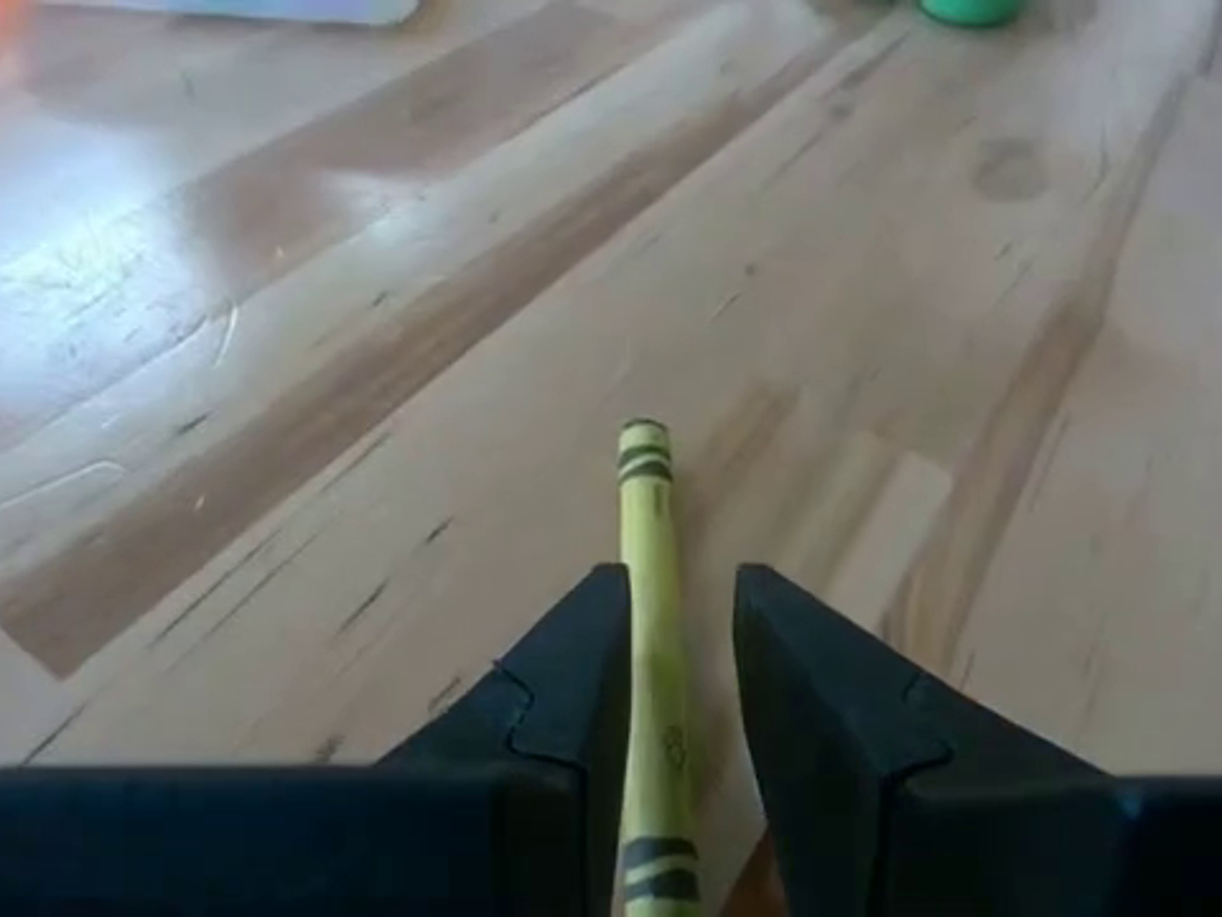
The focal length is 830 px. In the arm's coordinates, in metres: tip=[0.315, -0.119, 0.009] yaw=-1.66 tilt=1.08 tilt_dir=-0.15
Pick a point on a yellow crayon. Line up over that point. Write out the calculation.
Yellow crayon: at (653, 648)
Spot straight below the gripper: (680, 645)
Error right in the image ~ -0.004 m
Error up in the image ~ 0.000 m
Image right, in the arm's axes = (cos(yaw), sin(yaw)) = (cos(-1.66), sin(-1.66)) = (-0.089, -0.996)
Image up, in the arm's axes = (-sin(yaw), cos(yaw)) = (0.996, -0.089)
Move = error right * image right + error up * image up = -0.004 * (-0.089, -0.996) + 0.000 * (0.996, -0.089) = (0.000, 0.004) m
Target = tip + move = (0.315, -0.119) + (0.000, 0.004) = (0.315, -0.115) m
Length of the move = sqrt(0.000**2 + 0.004**2) = 0.004 m
Lined up before the move (within 0.02 m)? 0.004 < 0.02, so yes
